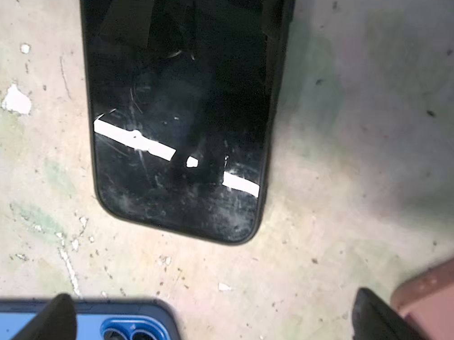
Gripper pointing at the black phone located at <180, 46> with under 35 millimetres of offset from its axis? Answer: No.
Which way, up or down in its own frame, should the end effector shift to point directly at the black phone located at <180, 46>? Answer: Up.
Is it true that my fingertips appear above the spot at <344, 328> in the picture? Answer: Yes.
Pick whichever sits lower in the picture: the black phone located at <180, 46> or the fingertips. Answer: The fingertips.
